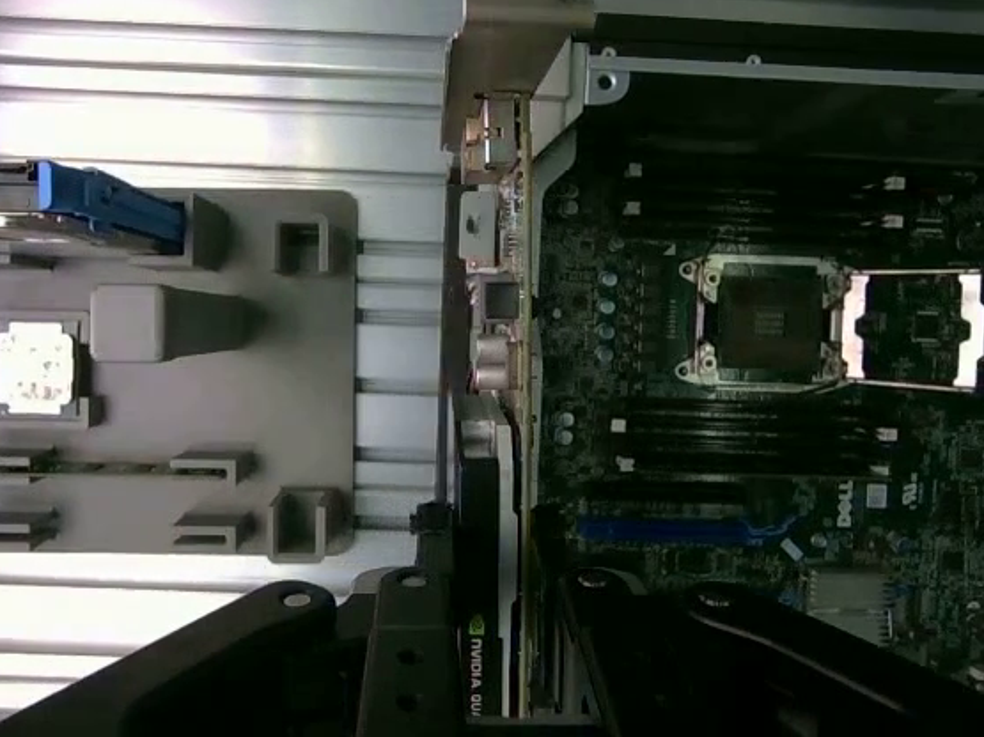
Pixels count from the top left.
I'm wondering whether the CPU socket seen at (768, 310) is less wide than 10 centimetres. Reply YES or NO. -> YES
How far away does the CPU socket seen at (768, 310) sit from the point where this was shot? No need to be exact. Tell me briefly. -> Depth: 39 centimetres.
